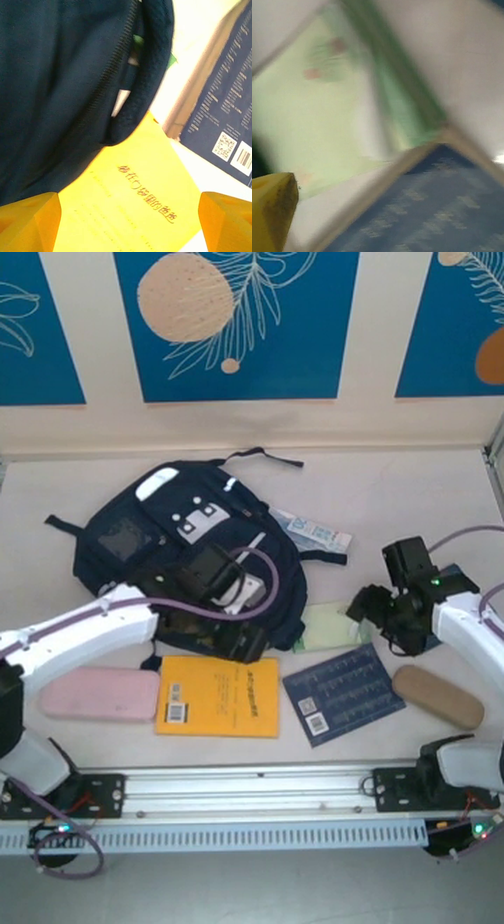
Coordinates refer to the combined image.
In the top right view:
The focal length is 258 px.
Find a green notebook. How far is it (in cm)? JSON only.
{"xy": [323, 108], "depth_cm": 15.9}
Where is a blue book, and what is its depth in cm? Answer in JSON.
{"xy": [454, 206], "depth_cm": 15.6}
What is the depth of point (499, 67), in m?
0.138
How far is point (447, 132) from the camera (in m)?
0.153
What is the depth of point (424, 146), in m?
0.155
